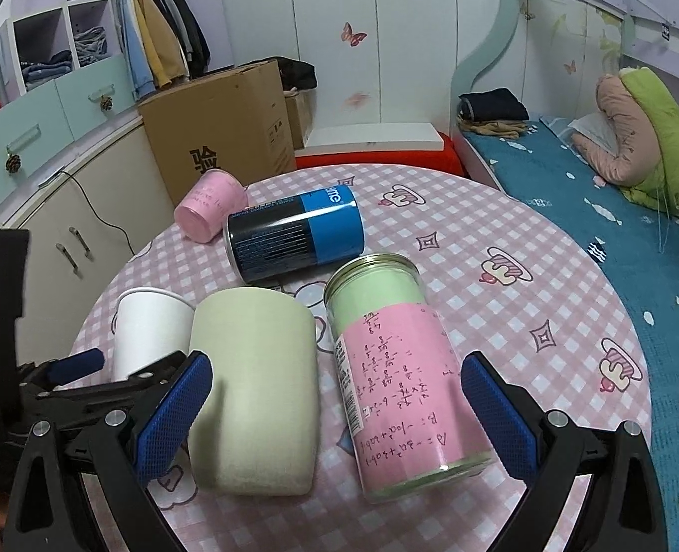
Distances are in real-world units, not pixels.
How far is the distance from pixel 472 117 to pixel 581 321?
4.231 ft

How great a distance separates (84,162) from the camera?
624 millimetres

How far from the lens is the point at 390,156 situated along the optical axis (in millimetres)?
1274

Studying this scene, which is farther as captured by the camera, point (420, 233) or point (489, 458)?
point (420, 233)

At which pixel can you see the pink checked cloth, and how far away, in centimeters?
[460,262], 27.2 centimeters

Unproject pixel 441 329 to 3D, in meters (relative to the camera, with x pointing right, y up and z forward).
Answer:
(0.055, -0.029, 0.159)

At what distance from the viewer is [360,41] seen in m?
1.19

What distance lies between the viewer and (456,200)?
34.4cm

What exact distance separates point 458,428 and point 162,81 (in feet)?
4.36

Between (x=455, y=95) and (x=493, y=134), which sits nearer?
(x=493, y=134)

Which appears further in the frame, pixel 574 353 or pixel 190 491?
pixel 574 353

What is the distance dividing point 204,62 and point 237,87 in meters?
0.70

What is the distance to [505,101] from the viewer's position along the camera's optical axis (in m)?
1.11

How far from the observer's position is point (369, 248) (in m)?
0.30

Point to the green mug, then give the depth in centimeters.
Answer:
(255, 392), 13.1 centimeters

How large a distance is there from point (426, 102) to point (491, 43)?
20.17 inches

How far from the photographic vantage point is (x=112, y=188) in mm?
758

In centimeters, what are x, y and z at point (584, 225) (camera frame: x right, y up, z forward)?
(75.5, 15.0, 71.7)

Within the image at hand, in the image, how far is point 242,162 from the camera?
37.59 inches
